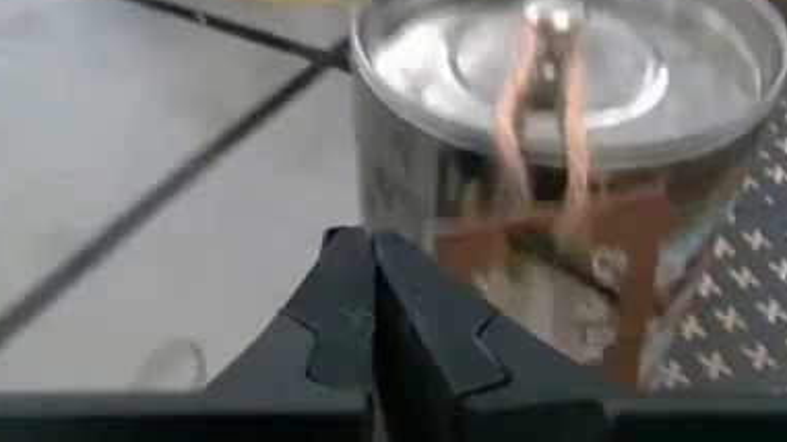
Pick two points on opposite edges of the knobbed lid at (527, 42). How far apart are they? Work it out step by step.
Actual size ~ 7.3 cm
Endpoints: (353, 21), (783, 75)
Size in the image = sqrt((783 - 353)**2 + (75 - 21)**2) = 433 px
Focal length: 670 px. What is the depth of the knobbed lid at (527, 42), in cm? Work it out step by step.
Depth = focal length * actual size / size in the image = 670 * 7.3 / 433 = 11.3 cm
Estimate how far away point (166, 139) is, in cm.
184.1
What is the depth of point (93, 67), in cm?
218.4
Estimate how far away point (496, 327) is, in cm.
7.2
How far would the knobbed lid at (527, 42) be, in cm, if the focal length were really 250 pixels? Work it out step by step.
Depth = focal length * actual size / size in the image = 250 * 7.3 / 433 = 4.2 cm
